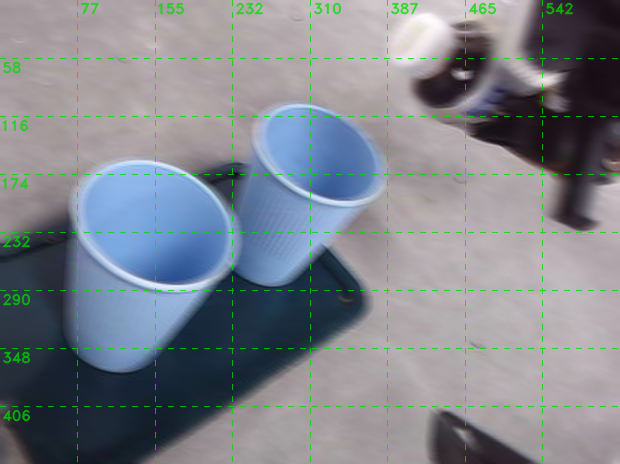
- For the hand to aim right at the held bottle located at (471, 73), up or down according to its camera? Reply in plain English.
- Direction: up.
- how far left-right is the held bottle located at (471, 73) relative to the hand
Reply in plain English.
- 14.3cm to the right to line up with the held bottle located at (471, 73).
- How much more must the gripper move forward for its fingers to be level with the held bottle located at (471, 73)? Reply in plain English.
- That'd be 29.2cm.
